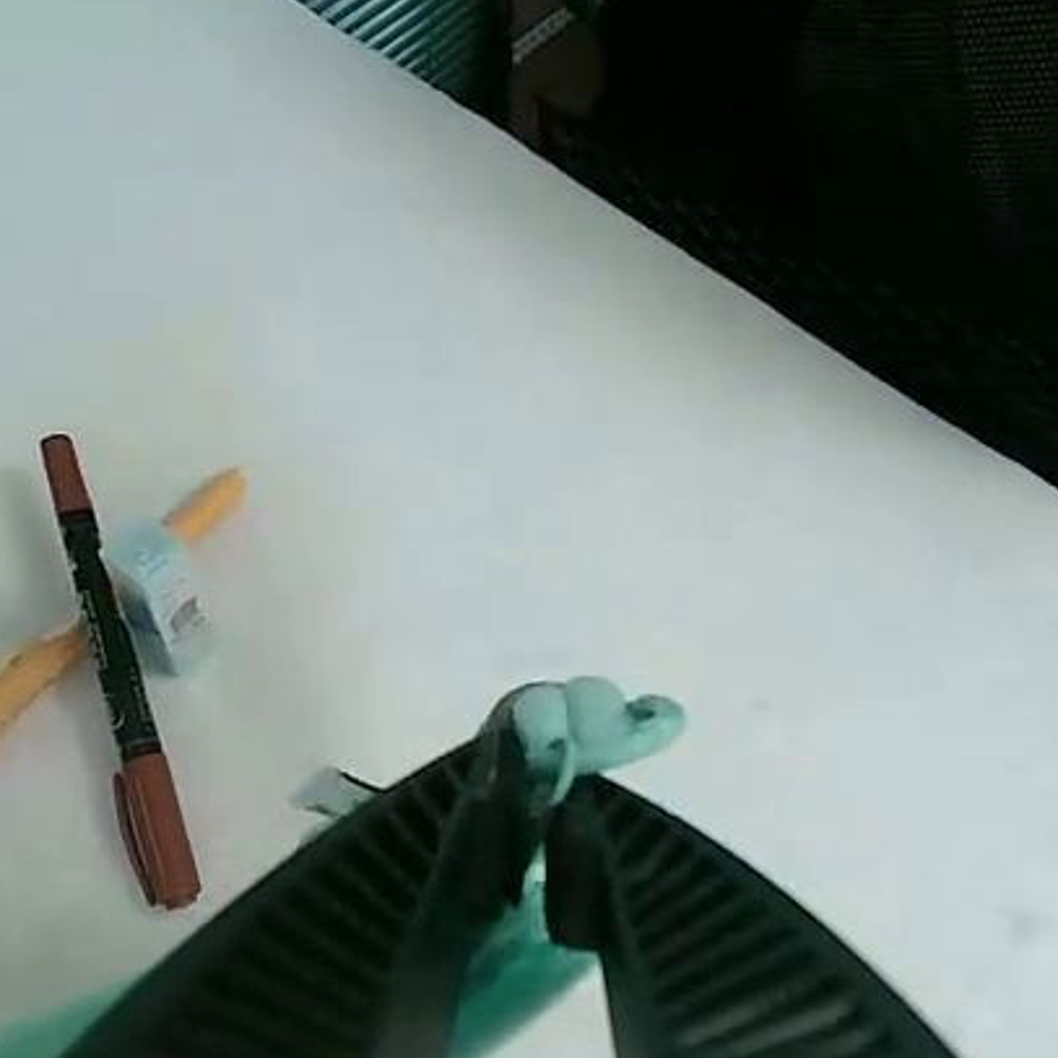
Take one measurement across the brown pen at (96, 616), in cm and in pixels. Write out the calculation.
True size ≈ 12.8 cm
Opposite edges: (49, 438), (174, 905)
Size in pixels = √((174 − 49)² + (905 − 438)²) = 483 px
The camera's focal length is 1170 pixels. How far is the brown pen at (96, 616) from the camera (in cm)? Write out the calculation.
Depth = focal length × true size / size in pixels = 1170 × 12.8 / 483 = 31.0 cm
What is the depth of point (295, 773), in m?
0.316
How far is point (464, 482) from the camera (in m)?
0.359
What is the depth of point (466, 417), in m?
0.368
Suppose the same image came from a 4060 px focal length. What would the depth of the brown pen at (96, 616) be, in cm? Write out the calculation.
Depth = focal length × true size / size in pixels = 4060 × 12.8 / 483 = 107.6 cm
